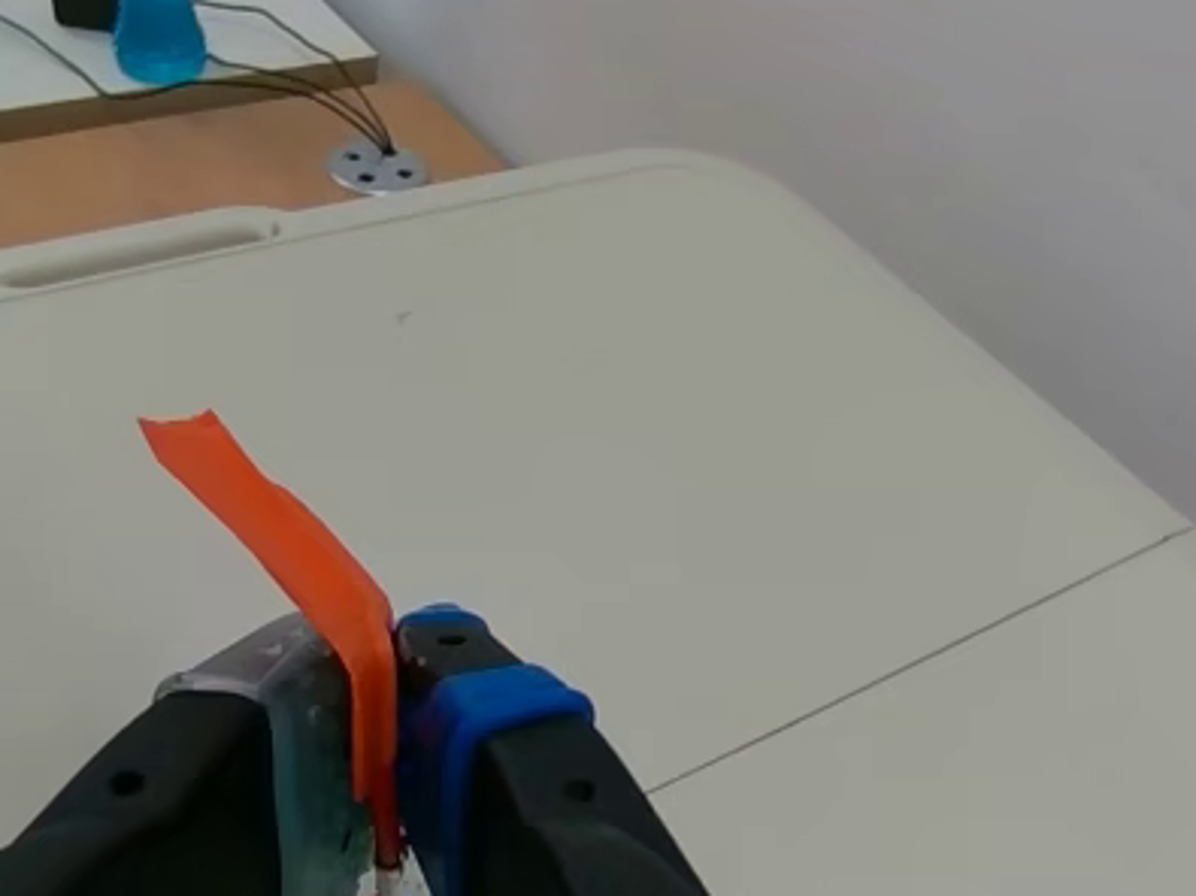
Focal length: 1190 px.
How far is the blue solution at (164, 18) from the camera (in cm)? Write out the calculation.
Actual size ≈ 5.7 cm
Endpoints: (116, 18), (195, 18)
Apparent size = 195 − 116 = 79 px
Distance = focal length × actual size ÷ apparent size = 1190 × 5.7 ÷ 79 = 85.9 cm
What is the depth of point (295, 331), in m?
0.400
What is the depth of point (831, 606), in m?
0.355
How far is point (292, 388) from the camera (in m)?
0.383
